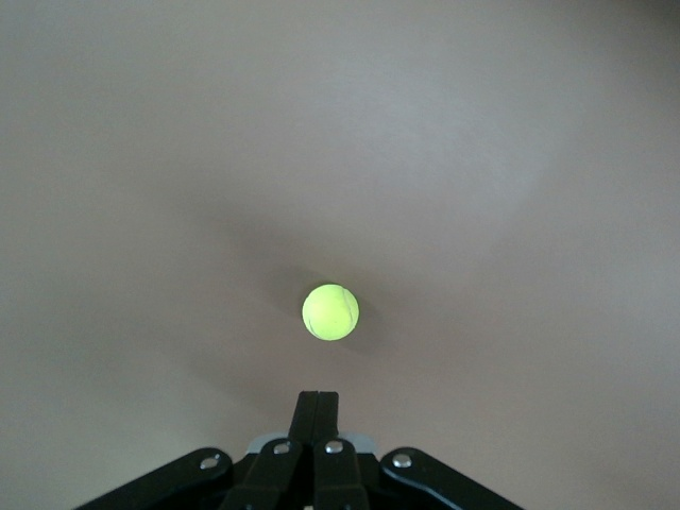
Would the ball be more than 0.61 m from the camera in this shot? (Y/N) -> N
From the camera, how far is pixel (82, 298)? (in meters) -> 0.529
